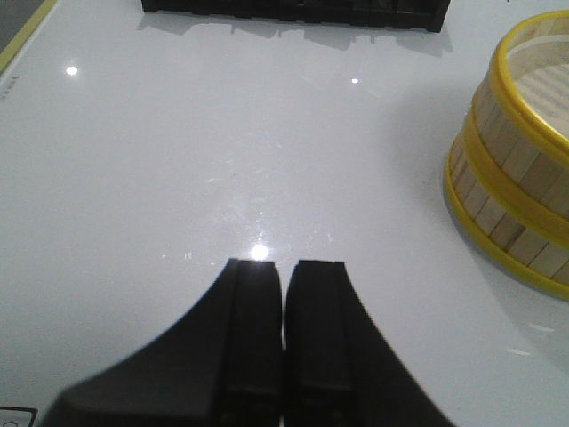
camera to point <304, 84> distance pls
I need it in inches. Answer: It's 20.1 inches away.
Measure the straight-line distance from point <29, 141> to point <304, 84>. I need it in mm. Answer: Just about 297 millimetres.
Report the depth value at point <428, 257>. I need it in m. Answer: Roughly 0.369 metres from the viewpoint.
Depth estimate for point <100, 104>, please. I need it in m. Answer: It's about 0.476 metres away.
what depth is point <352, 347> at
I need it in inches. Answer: It's about 3.2 inches away.
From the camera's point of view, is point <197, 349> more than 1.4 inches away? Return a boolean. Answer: True
